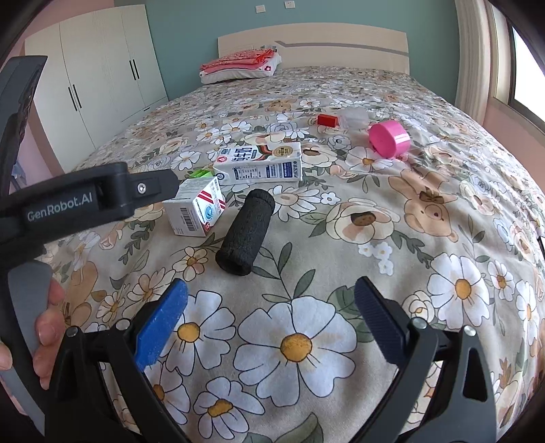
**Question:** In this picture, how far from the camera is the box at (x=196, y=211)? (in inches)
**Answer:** The depth is 7.6 inches.

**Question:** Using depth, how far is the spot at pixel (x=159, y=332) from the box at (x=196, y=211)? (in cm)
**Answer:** That's roughly 13.2 centimetres.

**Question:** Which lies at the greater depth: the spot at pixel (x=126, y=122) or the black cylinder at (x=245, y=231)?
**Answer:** The spot at pixel (x=126, y=122).

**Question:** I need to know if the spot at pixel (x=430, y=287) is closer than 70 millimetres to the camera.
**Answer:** no

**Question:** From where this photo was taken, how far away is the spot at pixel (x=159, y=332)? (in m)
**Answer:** It's about 0.078 metres away.

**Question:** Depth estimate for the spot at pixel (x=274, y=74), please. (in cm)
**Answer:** The depth is 136.2 centimetres.

